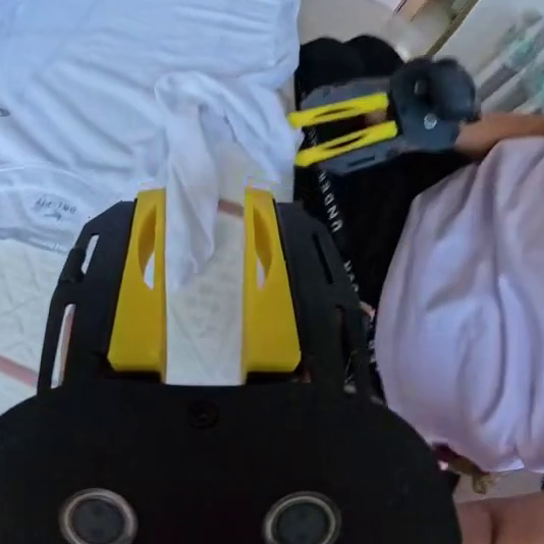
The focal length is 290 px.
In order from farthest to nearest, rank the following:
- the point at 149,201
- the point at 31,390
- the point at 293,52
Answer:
the point at 293,52
the point at 31,390
the point at 149,201

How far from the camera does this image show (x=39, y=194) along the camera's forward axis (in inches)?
7.99

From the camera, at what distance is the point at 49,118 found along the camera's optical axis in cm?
21.1

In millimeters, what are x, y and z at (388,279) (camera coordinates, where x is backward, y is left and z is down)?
(-362, -148, 15)

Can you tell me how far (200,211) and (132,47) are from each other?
9.77 inches

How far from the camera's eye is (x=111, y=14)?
252 mm

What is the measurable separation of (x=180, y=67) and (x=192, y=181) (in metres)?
0.16

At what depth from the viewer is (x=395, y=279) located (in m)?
0.35

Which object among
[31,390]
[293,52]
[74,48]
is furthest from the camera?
[293,52]

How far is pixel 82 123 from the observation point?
22.5 centimetres

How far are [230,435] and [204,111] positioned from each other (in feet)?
1.03

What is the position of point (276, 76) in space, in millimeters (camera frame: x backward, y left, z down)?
(-330, -20, -257)

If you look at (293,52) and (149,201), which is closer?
(149,201)

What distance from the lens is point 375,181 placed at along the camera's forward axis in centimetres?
40.2

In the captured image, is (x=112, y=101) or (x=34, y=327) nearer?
(x=34, y=327)

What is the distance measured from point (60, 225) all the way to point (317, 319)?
24.4cm

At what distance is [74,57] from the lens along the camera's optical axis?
227mm

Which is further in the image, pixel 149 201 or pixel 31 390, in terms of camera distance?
pixel 31 390

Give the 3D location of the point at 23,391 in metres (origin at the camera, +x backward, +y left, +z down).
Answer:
(-0.181, 0.200, 0.123)

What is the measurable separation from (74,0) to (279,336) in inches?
21.81

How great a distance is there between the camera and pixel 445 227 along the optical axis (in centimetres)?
32.0

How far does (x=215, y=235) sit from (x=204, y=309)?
69 millimetres

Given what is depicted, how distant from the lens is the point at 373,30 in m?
1.58
